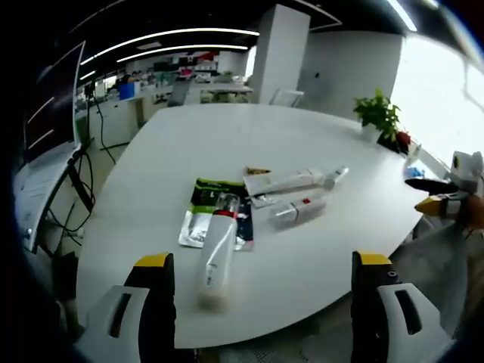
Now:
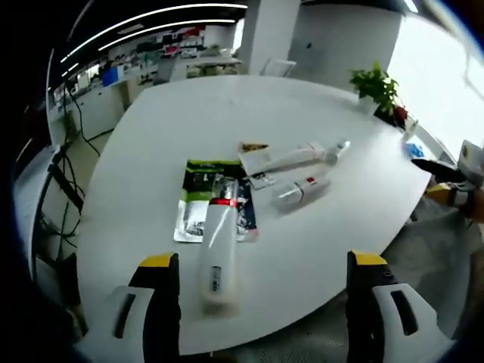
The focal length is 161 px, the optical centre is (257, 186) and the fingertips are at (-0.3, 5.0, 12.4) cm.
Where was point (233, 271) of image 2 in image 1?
[229, 276]
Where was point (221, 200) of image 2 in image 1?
[224, 212]
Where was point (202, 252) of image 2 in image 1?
[201, 257]
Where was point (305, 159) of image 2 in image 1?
[304, 183]
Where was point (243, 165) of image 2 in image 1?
[246, 187]
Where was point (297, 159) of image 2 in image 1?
[296, 183]
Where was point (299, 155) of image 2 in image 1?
[298, 180]
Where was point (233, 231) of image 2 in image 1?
[231, 240]
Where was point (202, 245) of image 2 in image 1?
[202, 250]
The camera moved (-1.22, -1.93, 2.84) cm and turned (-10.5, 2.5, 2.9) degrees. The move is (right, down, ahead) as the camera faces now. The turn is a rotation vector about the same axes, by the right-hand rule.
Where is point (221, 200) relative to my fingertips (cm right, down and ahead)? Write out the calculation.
Match in image 1: (224, 212)
Lens distortion: small
With the camera's turn undone = (224, 212) rotated by (10.5, -2.5, -2.9) degrees = (218, 184)
Parallax in y = 184 − 200 = -16 px
Pixels from centre = 184 − 186 = -2 px
Depth = (focal length × move down − pixels from centre × move ahead) ÷ parallax = (161 × (-1.93) − (-2) × 2.84) ÷ (-16) = (-310.73 − (-5.68)) ÷ (-16) = -305.05 ÷ (-16) = 19.1 cm
Right of the camera = (x − centre x) × depth ÷ focal length = (221 − 257) × 19.1 ÷ 161 = -4.3 cm
Down from the camera = (y − centre y) × depth ÷ focal length = (200 − 186) × 19.1 ÷ 161 = 1.7 cm
Offset = (right, down, depth) − fingertips = (-4.3, 1.7, 19.1) − (-0.3, 5.0, 12.4) = (-4.0, -3.3, 6.7) cm
Would closing now pinch that exact spot? no
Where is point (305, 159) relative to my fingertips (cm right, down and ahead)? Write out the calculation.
Match in image 1: (304, 183)
Lens distortion: small
With the camera's turn undone = (304, 183) rotated by (10.5, -2.5, -2.9) degrees = (296, 151)
Parallax in x = 296 − 305 = -9 px, too small to triangulate
Estimated depth ≈ 32.1 cm
Right of the camera ≈ 10.0 cm
Down from the camera ≈ -5.6 cm
Offset = (right, down, depth) − fingertips = (10.0, -5.6, 32.1) − (-0.3, 5.0, 12.4) = (10.3, -10.6, 19.7) cm
Would closing now pinch that exact spot? no
